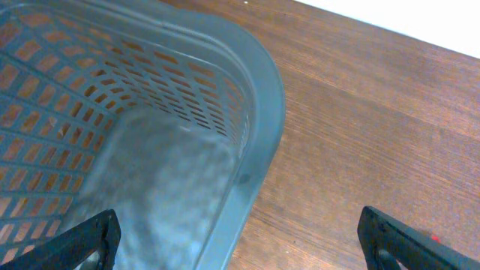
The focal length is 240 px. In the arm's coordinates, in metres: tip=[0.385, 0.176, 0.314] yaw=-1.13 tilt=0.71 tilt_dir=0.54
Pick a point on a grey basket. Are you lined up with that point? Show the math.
Grey basket: at (136, 76)
Going straight down, the gripper lands at: (244, 215)
Offset right in the picture ≈ -0.143 m
Offset up in the picture ≈ 0.154 m
Picture right, in the arm's axes = (cos(yaw), sin(yaw)) = (cos(-1.13), sin(-1.13)) = (0.427, -0.904)
Picture up, in the arm's axes = (-sin(yaw), cos(yaw)) = (0.904, 0.427)
Move = offset right · picture right + offset up · picture up = -0.143 · (0.427, -0.904) + 0.154 · (0.904, 0.427) = (0.078, 0.195) m
Goal = tip + move = (0.385, 0.176) + (0.078, 0.195) = (0.463, 0.371) m
Distance to move = √(0.078² + 0.195²) = 0.210 m
Lined up (within 0.02 m)? 0.210 ≥ 0.02, so no
